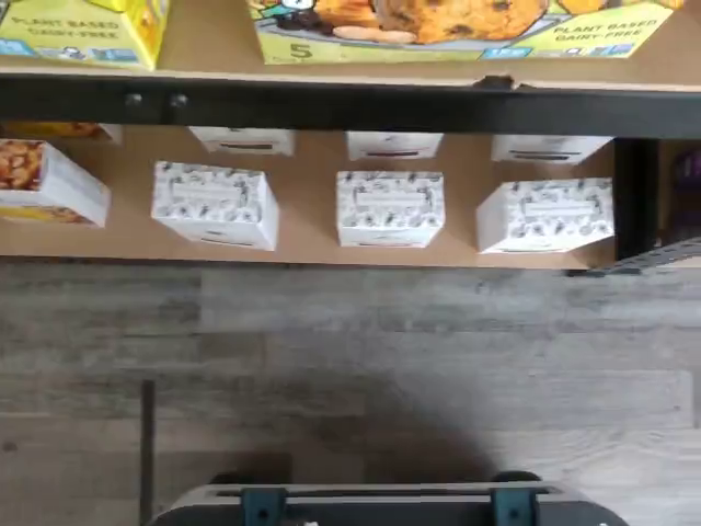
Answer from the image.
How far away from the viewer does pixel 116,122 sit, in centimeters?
Around 33.4 centimeters.
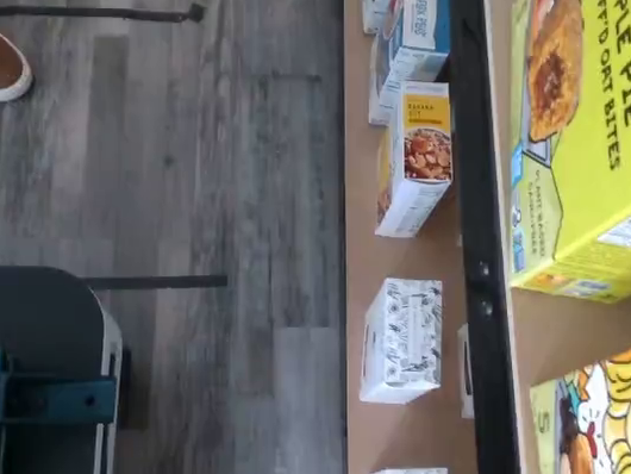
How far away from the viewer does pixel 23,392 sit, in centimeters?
Around 64.4 centimeters.
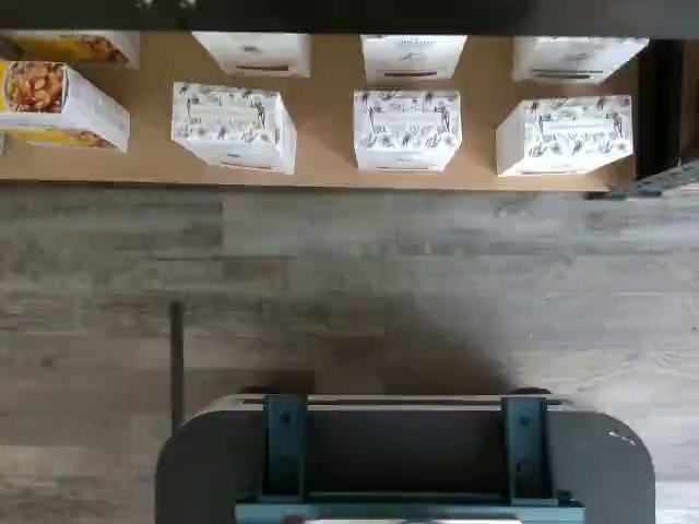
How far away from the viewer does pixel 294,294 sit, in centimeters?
Around 100.5 centimeters.
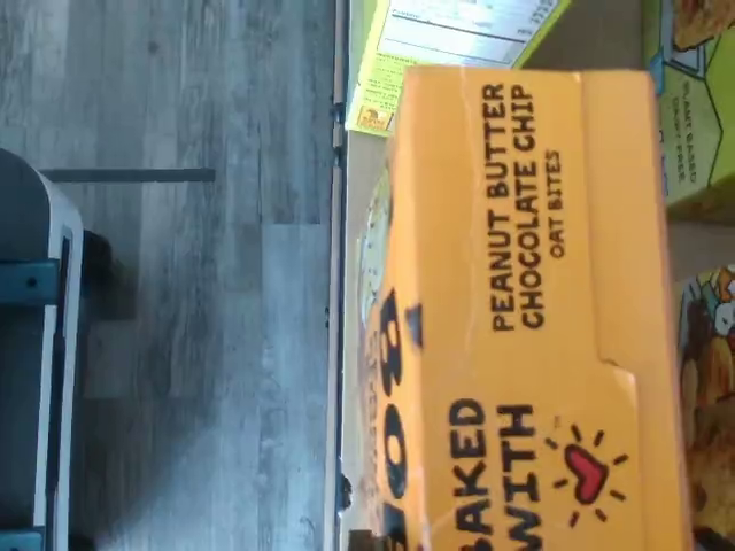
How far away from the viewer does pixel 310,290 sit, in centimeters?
Around 100.1 centimeters.
